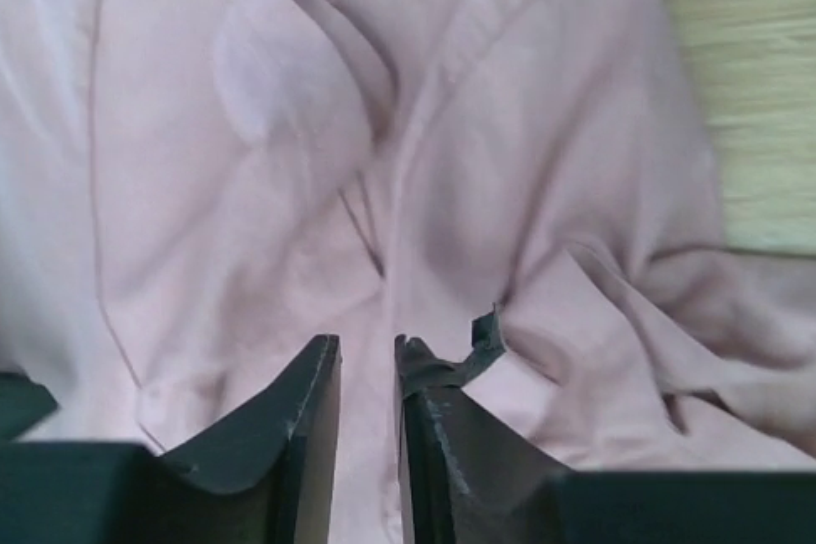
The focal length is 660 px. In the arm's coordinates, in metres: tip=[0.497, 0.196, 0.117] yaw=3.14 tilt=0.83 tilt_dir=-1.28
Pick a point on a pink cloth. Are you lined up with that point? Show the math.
Pink cloth: at (249, 115)
Going straight down, the gripper lands at: (449, 303)
Offset right in the image ~ -0.063 m
Offset up in the image ~ 0.066 m
Image right, in the arm's axes = (cos(yaw), sin(yaw)) = (cos(3.14), sin(3.14)) = (-1.000, 0.002)
Image up, in the arm's axes = (-sin(yaw), cos(yaw)) = (-0.002, -1.000)
Move = offset right * image right + offset up * image up = -0.063 * (-1.000, 0.002) + 0.066 * (-0.002, -1.000) = (0.063, -0.066) m
New position = tip + move = (0.497, 0.196) + (0.063, -0.066) = (0.560, 0.130) m
Length of the move = sqrt(0.063**2 + (-0.066)**2) = 0.091 m
Lined up (within 0.02 m)? 0.091 >= 0.02, so no
